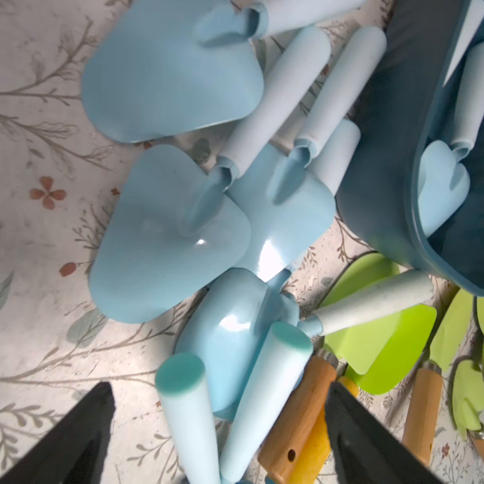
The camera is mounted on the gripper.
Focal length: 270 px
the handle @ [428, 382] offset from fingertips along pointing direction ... 4.8 inches
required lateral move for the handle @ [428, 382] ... right
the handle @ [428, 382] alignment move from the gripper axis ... 8.4 inches right / 6.1 inches down
